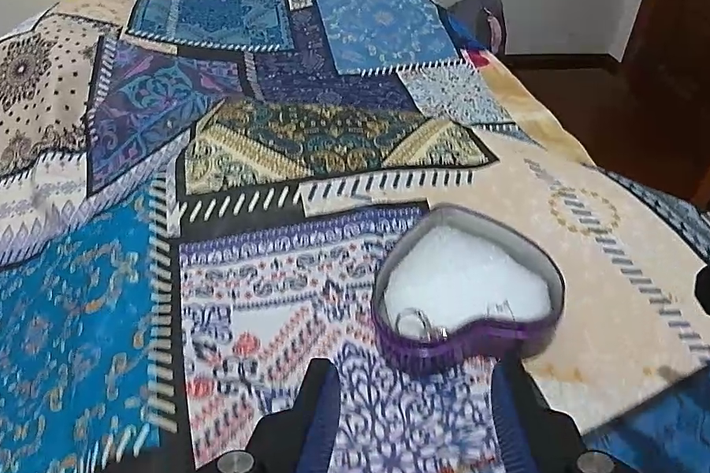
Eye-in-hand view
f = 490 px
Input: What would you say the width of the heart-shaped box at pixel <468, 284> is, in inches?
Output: Best guess: 4.0 inches.
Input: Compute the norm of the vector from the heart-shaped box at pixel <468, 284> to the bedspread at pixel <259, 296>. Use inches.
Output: 4.7 inches
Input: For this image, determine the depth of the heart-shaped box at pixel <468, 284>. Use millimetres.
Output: Close to 263 millimetres.
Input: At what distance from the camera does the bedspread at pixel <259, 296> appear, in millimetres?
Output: 268 millimetres from the camera.
